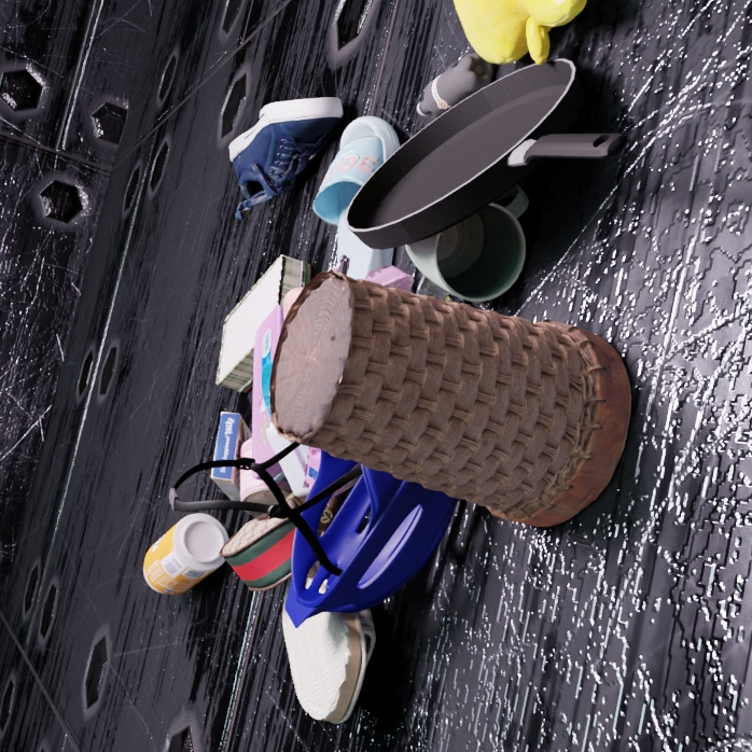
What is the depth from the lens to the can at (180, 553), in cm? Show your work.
Opposite edges: (146, 583), (223, 526)
True size across the line of sight ≈ 13.0 cm
Size in the image = √((223 - 146)² + (583 - 526)²) = 96 px
Focal length ≈ 990 px
Distance = focal length × true size / size in the image = 990 × 13.0 / 96 = 134.1 cm
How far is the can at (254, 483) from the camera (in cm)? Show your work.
Opposite edges: (252, 440), (252, 503)
True size across the line of sight ≈ 7.3 cm
Size in the image = 503 - 440 = 63 px
Distance = focal length × true size / size in the image = 990 × 7.3 / 63 = 114.7 cm
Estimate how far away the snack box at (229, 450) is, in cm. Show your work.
Opposite edges: (237, 412), (225, 496)
True size across the line of sight ≈ 10.4 cm
Size in the image = √((237 - 225)² + (496 - 412)²) = 85 px
Distance = focal length × true size / size in the image = 990 × 10.4 / 85 = 121.1 cm
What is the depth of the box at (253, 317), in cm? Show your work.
Opposite edges: (290, 257), (218, 385)
True size across the line of sight ≈ 19.7 cm
Size in the image = √((290 - 218)² + (385 - 257)²) = 147 px
Distance = focal length × true size / size in the image = 990 × 19.7 / 147 = 132.7 cm
